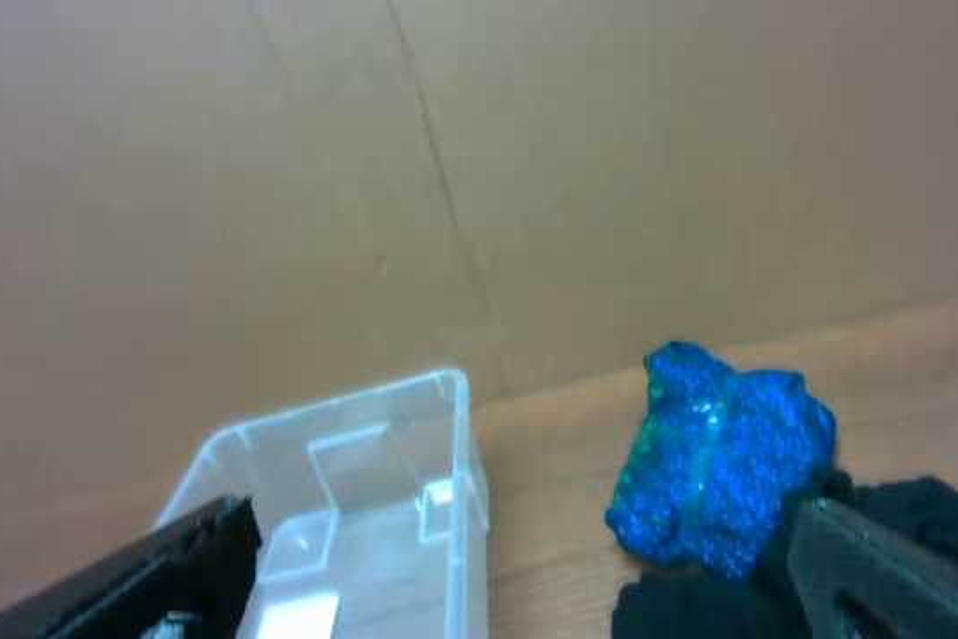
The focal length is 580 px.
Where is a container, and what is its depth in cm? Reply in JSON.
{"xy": [357, 464], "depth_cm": 60.4}
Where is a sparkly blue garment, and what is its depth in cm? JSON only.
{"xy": [735, 441], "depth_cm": 50.6}
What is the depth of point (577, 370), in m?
0.739
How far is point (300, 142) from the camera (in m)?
0.613
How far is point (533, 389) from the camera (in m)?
0.746
